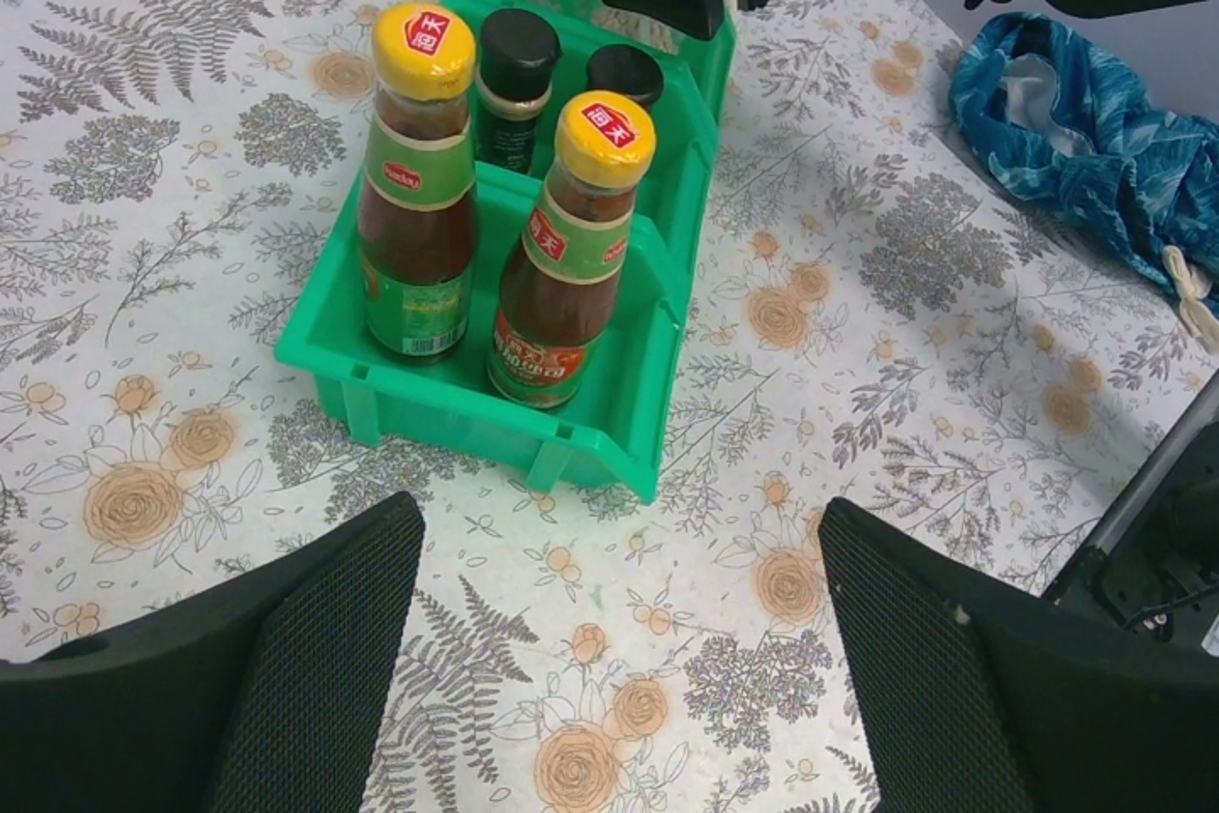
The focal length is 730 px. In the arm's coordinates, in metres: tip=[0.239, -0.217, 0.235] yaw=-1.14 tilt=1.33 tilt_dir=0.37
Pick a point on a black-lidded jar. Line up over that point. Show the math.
Black-lidded jar: at (517, 38)
Going straight down, the gripper lands at: (505, 650)
Offset right in the picture ~ -0.029 m
Offset up in the picture ~ 0.276 m
Picture right, in the arm's axes = (cos(yaw), sin(yaw)) = (cos(-1.14), sin(-1.14)) = (0.418, -0.909)
Picture up, in the arm's axes = (-sin(yaw), cos(yaw)) = (0.909, 0.418)
Move = offset right * picture right + offset up * picture up = -0.029 * (0.418, -0.909) + 0.276 * (0.909, 0.418) = (0.239, 0.142) m
Goal = tip + move = (0.239, -0.217) + (0.239, 0.142) = (0.478, -0.075) m
Distance to move = sqrt(0.239**2 + 0.142**2) = 0.278 m
Lined up before moving (within 0.02 m)? 0.278 >= 0.02, so no
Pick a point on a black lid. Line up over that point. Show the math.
Black lid: at (622, 68)
Going straight down, the gripper lands at: (505, 650)
Offset right in the picture ~ 0.025 m
Offset up in the picture ~ 0.274 m
Picture right, in the arm's axes = (cos(yaw), sin(yaw)) = (cos(-1.14), sin(-1.14)) = (0.418, -0.909)
Picture up, in the arm's axes = (-sin(yaw), cos(yaw)) = (0.909, 0.418)
Move = offset right * picture right + offset up * picture up = 0.025 * (0.418, -0.909) + 0.274 * (0.909, 0.418) = (0.260, 0.092) m
Goal = tip + move = (0.239, -0.217) + (0.260, 0.092) = (0.499, -0.125) m
Distance to move = sqrt(0.260**2 + 0.092**2) = 0.276 m
Lined up before moving (within 0.02 m)? 0.276 >= 0.02, so no
